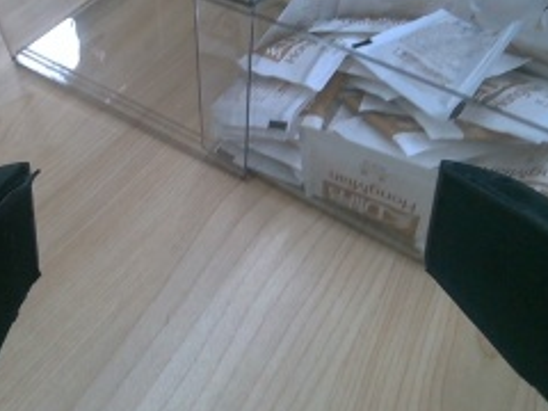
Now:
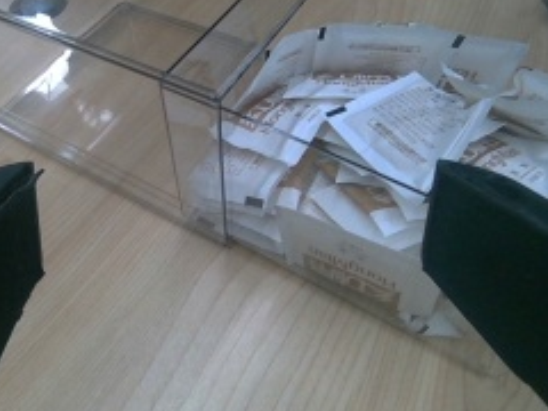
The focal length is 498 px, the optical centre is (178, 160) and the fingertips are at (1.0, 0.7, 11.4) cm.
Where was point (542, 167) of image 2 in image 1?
out of view
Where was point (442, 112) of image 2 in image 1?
[469, 41]
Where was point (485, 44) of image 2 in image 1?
out of view
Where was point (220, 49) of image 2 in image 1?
out of view
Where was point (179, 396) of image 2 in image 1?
[193, 312]
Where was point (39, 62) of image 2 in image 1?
[68, 6]
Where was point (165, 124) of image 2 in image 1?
[194, 55]
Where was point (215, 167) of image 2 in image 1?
[240, 95]
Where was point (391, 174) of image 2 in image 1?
[416, 97]
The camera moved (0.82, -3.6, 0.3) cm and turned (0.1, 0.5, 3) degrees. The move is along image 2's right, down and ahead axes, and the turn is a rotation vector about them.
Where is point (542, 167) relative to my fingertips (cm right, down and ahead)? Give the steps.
Match in image 1: out of view, so can't triangulate
Depth ≈ 20.3 cm
Right of the camera ≈ 15.0 cm
Down from the camera ≈ 0.3 cm
From the fingertips = (right, down, depth) - fingertips = (15.0, 0.3, 20.3) - (1.0, 0.7, 11.4) = (14.0, -0.4, 8.9) cm
If I closed now, would that point be between the fingertips? no
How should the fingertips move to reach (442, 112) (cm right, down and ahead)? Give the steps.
Match in image 1: (469, 41)
Lens distortion: small
Corrected for the turn = (469, 41) rotated by (-0.1, -0.5, -3) degrees = (457, 28)
Parallax in y = 28 - 112 = -84 px
Pixels from centre = 28 - 160 = -132 px
Depth = (focal length × move down - pixels from centre × move ahead) / parallax = (498 × (-3.6) - (-132) × 0.3) / (-84) = (-1792.8 - (-39.6)) / (-84) = -1753.2 / (-84) = 20.9 cm
Right of the camera = (x - centre x) × depth / focal length = (442 - 178) × 20.9 / 498 = 11.1 cm
Down from the camera = (y - centre y) × depth / focal length = (112 - 160) × 20.9 / 498 = -2.0 cm
From the fingertips = (right, down, depth) - fingertips = (11.1, -2.0, 20.9) - (1.0, 0.7, 11.4) = (10.1, -2.7, 9.5) cm
If I closed now, would that point be between the fingertips? no
